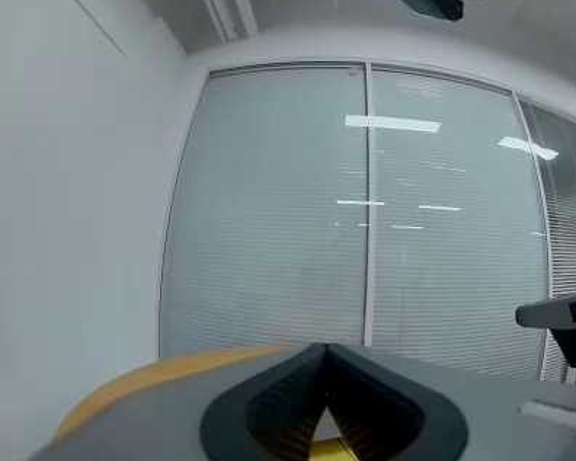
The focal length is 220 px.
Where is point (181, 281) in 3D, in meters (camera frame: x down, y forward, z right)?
(0.266, 1.131, -0.577)

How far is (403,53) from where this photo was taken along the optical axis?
1.162 meters

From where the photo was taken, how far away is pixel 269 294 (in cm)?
102.4

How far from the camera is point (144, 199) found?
1.242 metres

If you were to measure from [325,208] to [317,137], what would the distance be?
0.411 metres

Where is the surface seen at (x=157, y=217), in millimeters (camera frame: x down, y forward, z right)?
(-78, 1205, -750)

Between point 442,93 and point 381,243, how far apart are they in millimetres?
1085

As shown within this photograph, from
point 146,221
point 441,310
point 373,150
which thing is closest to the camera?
point 441,310

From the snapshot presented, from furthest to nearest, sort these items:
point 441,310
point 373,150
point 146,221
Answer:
point 146,221 → point 373,150 → point 441,310

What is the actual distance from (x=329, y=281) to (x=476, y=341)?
2.699ft

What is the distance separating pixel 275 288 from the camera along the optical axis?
1.023m

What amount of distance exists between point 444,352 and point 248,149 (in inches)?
58.26

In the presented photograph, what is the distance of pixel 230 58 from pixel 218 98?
390 millimetres

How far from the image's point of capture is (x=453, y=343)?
0.795 metres

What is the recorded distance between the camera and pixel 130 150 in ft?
3.724

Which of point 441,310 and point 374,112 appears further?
point 374,112

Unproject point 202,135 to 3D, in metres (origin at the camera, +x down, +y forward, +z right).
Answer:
(-0.579, 1.292, -0.534)

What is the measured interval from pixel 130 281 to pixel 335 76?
5.588 ft

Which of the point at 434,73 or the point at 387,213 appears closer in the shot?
the point at 387,213

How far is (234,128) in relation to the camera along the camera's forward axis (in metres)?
1.255

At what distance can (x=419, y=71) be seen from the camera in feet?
3.652

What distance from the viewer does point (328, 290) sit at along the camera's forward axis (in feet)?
3.194

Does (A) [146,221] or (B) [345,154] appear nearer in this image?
(B) [345,154]
